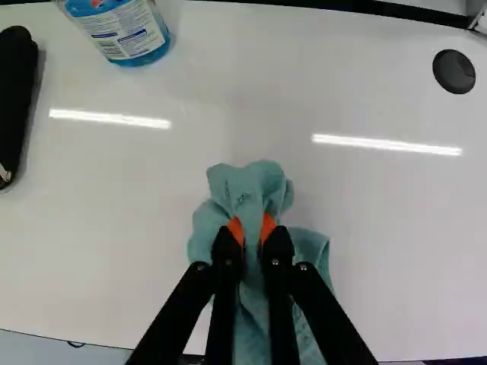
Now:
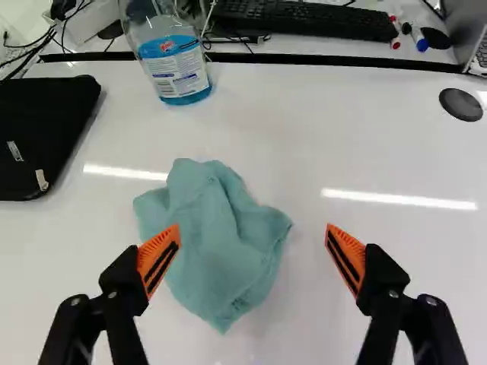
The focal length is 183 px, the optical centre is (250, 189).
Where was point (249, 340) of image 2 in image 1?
hidden
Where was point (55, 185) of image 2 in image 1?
[19, 172]
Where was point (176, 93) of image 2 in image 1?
[126, 54]
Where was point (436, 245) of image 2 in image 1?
[382, 226]
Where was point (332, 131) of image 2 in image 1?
[307, 105]
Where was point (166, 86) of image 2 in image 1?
[111, 47]
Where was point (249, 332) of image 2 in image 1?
hidden
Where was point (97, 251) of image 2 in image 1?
[78, 236]
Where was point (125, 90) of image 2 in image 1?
[67, 47]
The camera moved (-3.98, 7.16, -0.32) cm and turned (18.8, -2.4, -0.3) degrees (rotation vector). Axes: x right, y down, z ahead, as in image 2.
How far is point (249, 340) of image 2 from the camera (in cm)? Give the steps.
In image 1: hidden, so can't triangulate
Depth by eye ≈ 21.7 cm
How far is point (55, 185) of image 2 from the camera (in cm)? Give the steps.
In image 1: (19, 172)
Lens distortion: too large to triangulate
Depth by eye ≈ 29.4 cm
